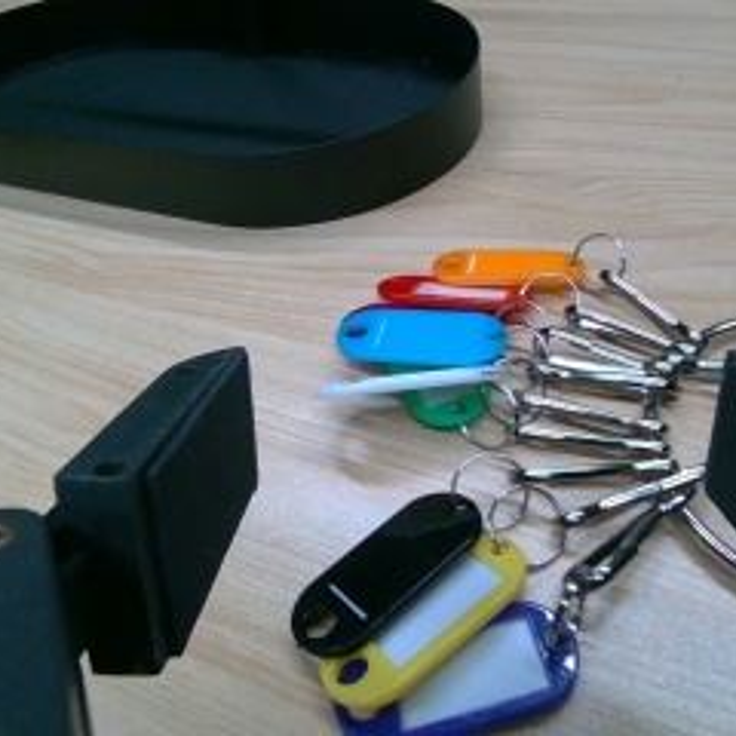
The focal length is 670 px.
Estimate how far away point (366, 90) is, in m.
0.313
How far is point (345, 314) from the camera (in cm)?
20.7
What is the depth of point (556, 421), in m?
0.170
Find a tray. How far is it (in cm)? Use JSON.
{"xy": [246, 115], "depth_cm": 30.8}
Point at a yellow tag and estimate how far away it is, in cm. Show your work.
Location: (369, 679)
Edges: (335, 698), (520, 556)
Size in pixels = sqrt((520 - 335)^2 + (698 - 556)^2) = 233 px
True size: about 4.6 cm
Depth = focal length * true size / size in pixels = 670 * 4.6 / 233 = 13.2 cm
